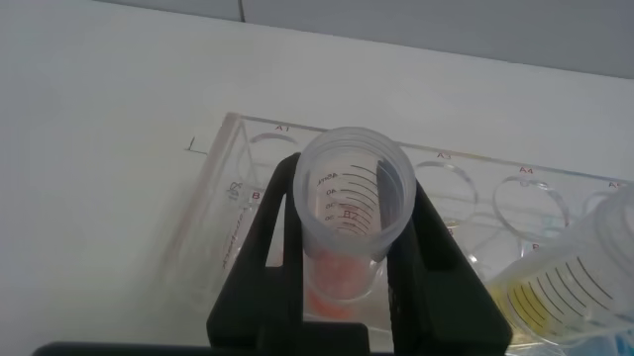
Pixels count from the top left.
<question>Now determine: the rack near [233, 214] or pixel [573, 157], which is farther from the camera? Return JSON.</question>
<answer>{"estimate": "pixel [573, 157]"}</answer>
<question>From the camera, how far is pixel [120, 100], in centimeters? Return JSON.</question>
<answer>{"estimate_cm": 24.8}</answer>
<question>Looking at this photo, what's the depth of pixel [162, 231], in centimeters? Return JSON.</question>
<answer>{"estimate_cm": 19.2}</answer>
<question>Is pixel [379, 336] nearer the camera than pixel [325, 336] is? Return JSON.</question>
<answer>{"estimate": false}</answer>
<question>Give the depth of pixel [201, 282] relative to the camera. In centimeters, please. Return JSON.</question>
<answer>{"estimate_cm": 17.7}</answer>
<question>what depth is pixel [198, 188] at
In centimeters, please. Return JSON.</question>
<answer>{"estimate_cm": 20.9}</answer>
